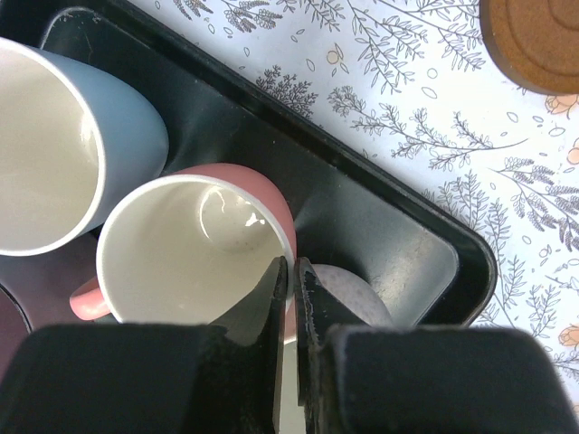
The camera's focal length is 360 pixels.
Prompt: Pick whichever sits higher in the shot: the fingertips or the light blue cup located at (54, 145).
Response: The light blue cup located at (54, 145) is higher in the shot.

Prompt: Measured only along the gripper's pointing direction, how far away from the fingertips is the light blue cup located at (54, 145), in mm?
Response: About 80mm, forward only.

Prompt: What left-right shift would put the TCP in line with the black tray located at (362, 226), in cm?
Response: Just about 4.8cm to the right.

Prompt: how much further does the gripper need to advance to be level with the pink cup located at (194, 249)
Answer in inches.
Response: Roughly 1.2in.

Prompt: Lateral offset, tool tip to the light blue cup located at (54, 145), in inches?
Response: Roughly 5.4in to the left for the light blue cup located at (54, 145).

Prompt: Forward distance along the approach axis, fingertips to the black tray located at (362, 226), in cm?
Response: Around 7.1cm to go.

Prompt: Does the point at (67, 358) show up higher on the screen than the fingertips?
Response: No.

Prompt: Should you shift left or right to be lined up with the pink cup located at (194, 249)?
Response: Looks like left.

